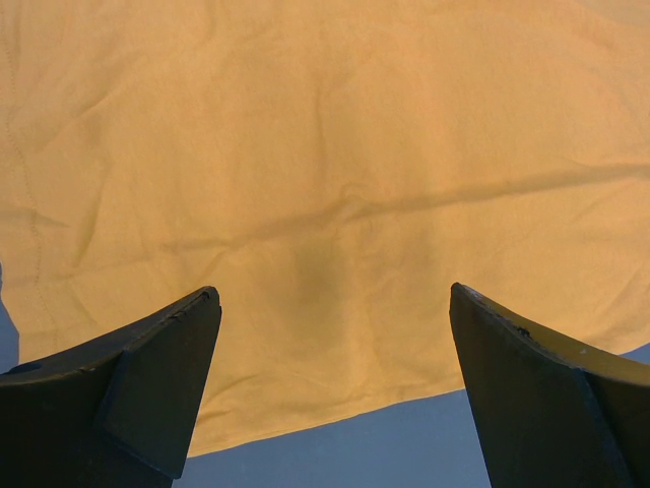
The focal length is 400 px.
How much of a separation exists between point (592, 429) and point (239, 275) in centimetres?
18.5

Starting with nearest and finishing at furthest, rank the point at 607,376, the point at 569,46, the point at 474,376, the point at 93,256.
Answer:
the point at 607,376 → the point at 474,376 → the point at 93,256 → the point at 569,46

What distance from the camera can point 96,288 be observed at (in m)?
0.218

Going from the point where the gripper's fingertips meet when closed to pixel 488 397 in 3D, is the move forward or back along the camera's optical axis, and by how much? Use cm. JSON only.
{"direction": "back", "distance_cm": 3.8}

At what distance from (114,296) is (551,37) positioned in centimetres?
29.9

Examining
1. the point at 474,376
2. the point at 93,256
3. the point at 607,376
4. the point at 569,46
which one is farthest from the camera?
the point at 569,46

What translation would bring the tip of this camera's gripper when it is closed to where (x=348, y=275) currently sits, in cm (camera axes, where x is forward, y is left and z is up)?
(7.9, -1.0, 0.2)

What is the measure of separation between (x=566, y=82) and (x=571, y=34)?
0.030 m

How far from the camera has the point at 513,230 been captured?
236 millimetres

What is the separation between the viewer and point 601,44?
0.241 metres

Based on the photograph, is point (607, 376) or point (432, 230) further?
point (432, 230)

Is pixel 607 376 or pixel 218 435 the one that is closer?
pixel 607 376

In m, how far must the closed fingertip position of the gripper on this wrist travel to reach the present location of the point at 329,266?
0.079

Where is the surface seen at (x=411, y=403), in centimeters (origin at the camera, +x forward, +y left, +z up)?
(23.1, -4.8, -9.3)

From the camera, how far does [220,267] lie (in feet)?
0.734

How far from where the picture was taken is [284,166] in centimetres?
22.7

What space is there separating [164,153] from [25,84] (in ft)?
0.275

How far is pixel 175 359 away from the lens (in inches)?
4.29

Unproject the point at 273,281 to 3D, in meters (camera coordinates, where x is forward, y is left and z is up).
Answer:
(0.225, 0.032, -0.021)

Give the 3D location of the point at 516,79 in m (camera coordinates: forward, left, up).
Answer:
(0.237, -0.112, 0.099)

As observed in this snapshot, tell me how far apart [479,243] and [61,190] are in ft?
0.787

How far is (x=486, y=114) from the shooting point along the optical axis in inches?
9.27

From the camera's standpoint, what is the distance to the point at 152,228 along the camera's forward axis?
0.221 meters

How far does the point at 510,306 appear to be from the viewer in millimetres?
235

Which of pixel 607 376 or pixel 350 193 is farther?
pixel 350 193

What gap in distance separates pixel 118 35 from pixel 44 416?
0.228 metres

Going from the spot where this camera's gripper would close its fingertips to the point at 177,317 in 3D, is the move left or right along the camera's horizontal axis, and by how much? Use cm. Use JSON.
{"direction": "left", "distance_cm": 4.4}
